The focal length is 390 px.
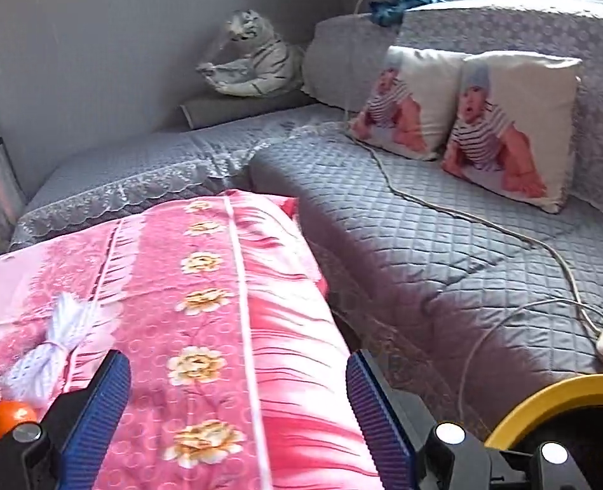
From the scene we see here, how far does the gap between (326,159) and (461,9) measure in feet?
2.451

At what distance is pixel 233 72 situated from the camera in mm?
1950

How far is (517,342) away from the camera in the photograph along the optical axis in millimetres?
449

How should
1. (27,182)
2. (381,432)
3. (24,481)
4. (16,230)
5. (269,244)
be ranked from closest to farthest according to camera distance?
(24,481) → (381,432) → (269,244) → (16,230) → (27,182)

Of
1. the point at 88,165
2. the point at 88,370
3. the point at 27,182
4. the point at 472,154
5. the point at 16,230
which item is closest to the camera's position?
the point at 88,370

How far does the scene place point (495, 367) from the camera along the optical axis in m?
0.455

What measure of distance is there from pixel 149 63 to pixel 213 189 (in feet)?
3.804

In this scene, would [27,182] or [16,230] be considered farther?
[27,182]

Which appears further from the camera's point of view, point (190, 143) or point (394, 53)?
point (190, 143)

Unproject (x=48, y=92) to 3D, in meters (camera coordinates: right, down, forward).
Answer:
(-1.418, -0.905, 1.780)

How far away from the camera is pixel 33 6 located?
4.999 ft

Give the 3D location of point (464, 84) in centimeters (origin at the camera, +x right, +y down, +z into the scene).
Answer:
(47.5, -44.7, 97.2)

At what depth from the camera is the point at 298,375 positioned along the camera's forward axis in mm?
310

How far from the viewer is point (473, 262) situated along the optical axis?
0.616 metres

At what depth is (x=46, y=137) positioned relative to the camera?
1.879 m

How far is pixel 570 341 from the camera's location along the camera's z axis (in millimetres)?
418

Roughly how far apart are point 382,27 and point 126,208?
4.307ft

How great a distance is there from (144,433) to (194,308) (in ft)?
0.483

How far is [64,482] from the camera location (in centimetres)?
5.7

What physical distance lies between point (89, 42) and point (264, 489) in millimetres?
2347

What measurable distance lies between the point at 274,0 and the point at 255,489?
250.4cm

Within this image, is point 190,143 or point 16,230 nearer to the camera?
point 16,230

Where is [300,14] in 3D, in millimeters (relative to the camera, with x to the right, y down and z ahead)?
(42, -1453, 2174)
